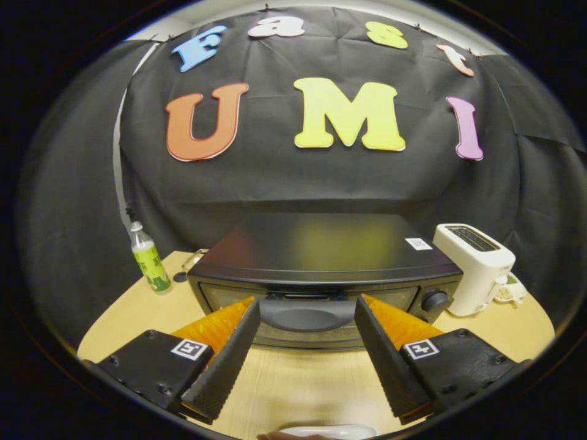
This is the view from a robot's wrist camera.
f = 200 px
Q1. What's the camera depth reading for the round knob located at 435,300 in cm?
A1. 16.8

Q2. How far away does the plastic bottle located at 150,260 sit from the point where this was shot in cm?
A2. 35.6

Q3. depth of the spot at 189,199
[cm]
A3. 58.3

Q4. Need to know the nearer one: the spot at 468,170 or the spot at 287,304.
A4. spot at 287,304

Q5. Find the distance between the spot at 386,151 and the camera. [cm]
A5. 52.2

